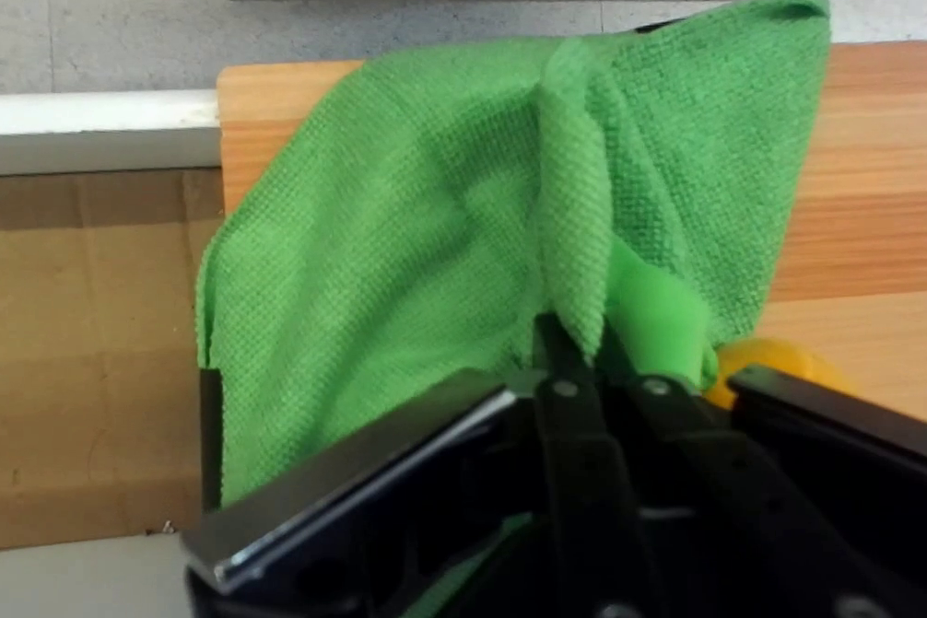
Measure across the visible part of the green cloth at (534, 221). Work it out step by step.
Actual size ≈ 17.7 cm
Edges: (197, 307), (805, 153)
Size in the image = √((805 - 197)² + (307 - 153)²) = 627 px
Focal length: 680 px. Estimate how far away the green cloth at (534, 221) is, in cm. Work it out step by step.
Distance = focal length · actual size / size in the image = 680 · 17.7 / 627 = 19.2 cm
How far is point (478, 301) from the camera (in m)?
0.189
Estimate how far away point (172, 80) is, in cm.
74.9
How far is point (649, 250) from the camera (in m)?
0.181
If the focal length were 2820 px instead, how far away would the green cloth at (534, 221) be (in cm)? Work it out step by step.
Distance = focal length · actual size / size in the image = 2820 · 17.7 / 627 = 79.6 cm
